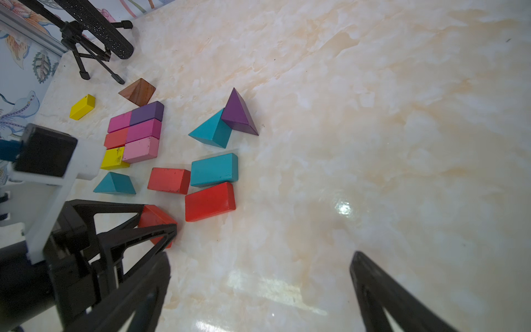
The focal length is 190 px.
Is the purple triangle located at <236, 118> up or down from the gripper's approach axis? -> It's up.
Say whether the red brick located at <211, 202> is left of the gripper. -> Yes
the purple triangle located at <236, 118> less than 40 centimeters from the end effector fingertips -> Yes
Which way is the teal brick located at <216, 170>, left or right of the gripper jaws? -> The teal brick located at <216, 170>? left.
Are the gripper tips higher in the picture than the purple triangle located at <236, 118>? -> No.
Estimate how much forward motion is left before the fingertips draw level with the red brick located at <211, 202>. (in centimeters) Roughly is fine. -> Around 11 centimeters forward.
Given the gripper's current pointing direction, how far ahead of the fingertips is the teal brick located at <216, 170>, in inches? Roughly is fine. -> 5 inches or so.
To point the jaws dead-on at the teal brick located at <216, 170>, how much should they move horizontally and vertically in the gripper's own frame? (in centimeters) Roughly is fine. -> The gripper should go 5 centimeters left and 2 centimeters down.
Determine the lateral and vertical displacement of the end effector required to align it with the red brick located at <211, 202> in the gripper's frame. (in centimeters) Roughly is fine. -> In the gripper's frame, pointing the fingers straight at the red brick located at <211, 202> calls for a shift of 6 centimeters left and 5 centimeters down.
